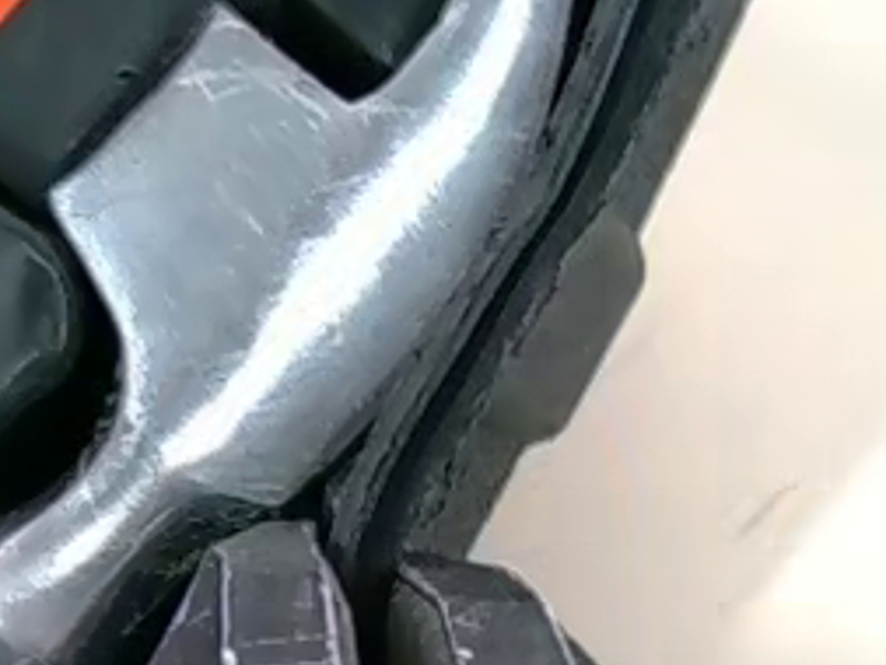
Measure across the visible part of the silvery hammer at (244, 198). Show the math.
True size ≈ 2.8 cm
Endpoints: (140, 105), (421, 358)
Size in the image = sqrt((421 - 140)^2 + (358 - 105)^2) = 378 px
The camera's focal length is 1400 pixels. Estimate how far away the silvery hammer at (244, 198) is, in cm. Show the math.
Distance = focal length * true size / size in the image = 1400 * 2.8 / 378 = 10.4 cm
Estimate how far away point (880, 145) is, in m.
0.158
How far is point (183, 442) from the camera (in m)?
0.105
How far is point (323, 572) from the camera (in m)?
0.090
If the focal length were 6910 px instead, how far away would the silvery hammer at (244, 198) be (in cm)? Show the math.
Distance = focal length * true size / size in the image = 6910 * 2.8 / 378 = 51.2 cm
